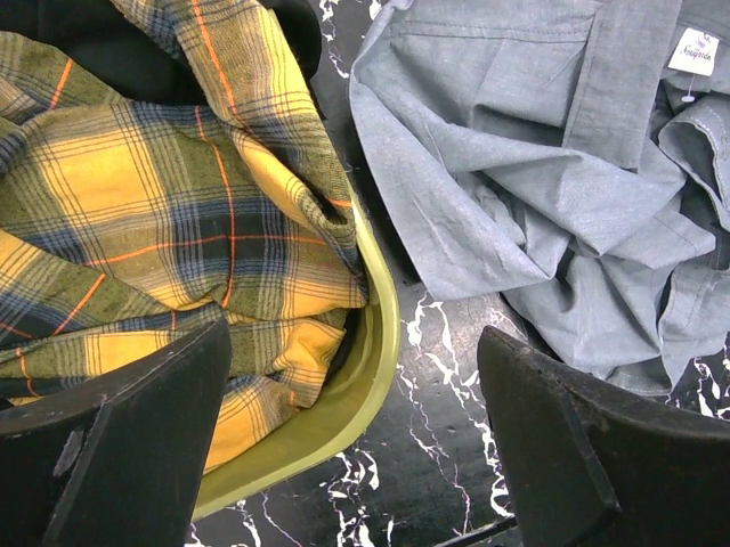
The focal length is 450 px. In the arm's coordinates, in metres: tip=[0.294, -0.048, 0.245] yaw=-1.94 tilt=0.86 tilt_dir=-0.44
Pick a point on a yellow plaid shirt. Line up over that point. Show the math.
Yellow plaid shirt: pixel (148, 205)
Spot straight below the gripper: (340, 304)
Gap right in the picture ≈ -0.118 m
Gap up in the picture ≈ 0.061 m
Picture right, in the arm's axes = (cos(yaw), sin(yaw)) = (cos(-1.94), sin(-1.94)) = (-0.361, -0.933)
Picture up, in the arm's axes = (-sin(yaw), cos(yaw)) = (0.933, -0.361)
Move = gap right × picture right + gap up × picture up = -0.118 × (-0.361, -0.933) + 0.061 × (0.933, -0.361) = (0.100, 0.088) m
Goal = tip + move = (0.294, -0.048) + (0.100, 0.088) = (0.394, 0.040) m
Length of the move = √(0.100² + 0.088²) = 0.133 m
Lined up already (within 0.02 m)? 0.133 ≥ 0.02, so no
